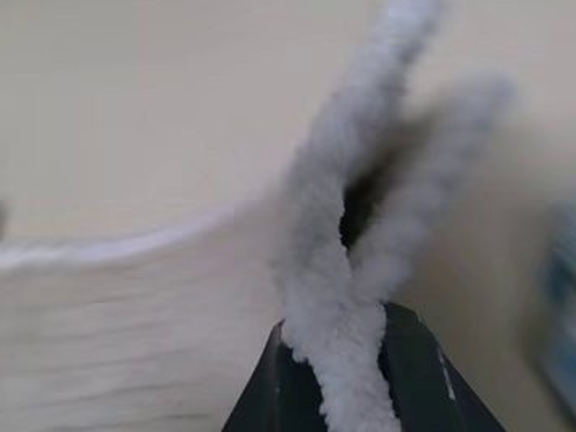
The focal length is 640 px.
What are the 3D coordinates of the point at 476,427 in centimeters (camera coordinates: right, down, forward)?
(1.9, 2.2, 6.3)

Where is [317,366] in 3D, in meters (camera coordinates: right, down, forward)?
(0.003, 0.016, 0.068)

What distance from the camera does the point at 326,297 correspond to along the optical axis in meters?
0.073

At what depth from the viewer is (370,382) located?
0.214 ft

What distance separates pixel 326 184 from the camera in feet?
0.266

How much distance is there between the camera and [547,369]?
0.419 ft

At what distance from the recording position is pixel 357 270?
8.0 cm

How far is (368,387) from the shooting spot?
65mm

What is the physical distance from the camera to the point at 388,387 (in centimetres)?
6.6

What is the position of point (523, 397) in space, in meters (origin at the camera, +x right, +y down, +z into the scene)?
(0.049, 0.037, 0.129)

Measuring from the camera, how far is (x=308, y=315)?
7.1cm

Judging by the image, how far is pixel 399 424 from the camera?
0.205 feet
